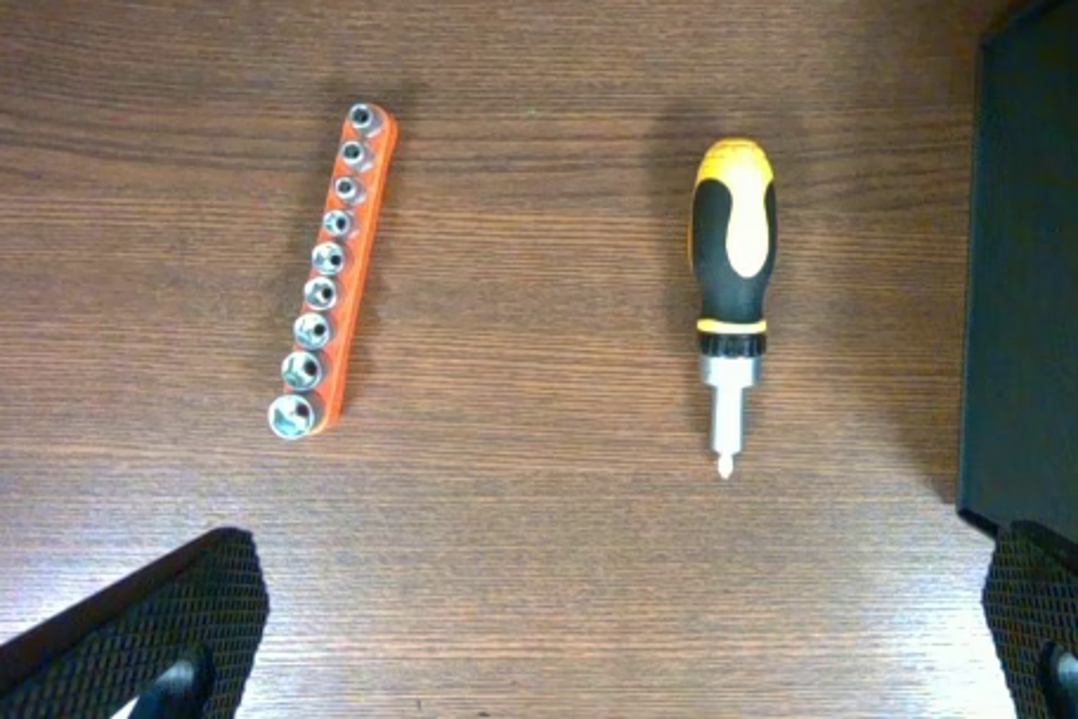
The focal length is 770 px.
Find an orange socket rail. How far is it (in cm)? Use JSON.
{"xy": [306, 410], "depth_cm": 26.7}
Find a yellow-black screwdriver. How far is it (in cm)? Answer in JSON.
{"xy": [731, 232], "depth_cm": 25.8}
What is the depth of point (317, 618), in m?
0.284
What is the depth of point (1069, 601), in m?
0.079
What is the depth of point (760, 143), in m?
0.289
